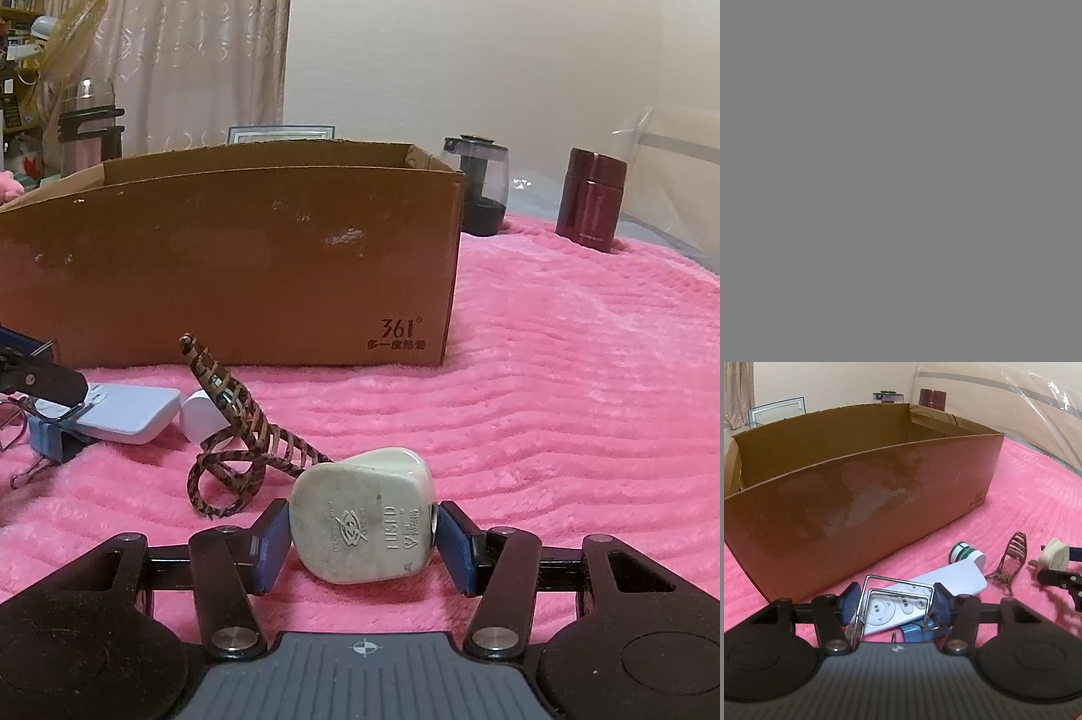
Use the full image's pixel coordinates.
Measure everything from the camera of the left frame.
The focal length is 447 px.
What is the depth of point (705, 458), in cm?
22.7
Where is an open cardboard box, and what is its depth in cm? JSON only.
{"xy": [223, 254], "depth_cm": 23.5}
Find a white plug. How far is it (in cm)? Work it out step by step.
Location: (365, 522)
Endpoints: (354, 456), (375, 582)
Size in the image = sqrt((375 - 354)**2 + (582 - 456)**2) = 128 px
Real size ~ 4.0 cm
Distance = focal length * real size / size in the image = 447 * 4.0 / 128 = 14.0 cm
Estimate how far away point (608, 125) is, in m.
1.190
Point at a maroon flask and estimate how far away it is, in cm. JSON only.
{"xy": [591, 198], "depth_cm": 63.5}
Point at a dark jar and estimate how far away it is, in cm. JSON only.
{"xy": [481, 183], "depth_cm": 60.6}
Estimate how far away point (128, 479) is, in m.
0.187
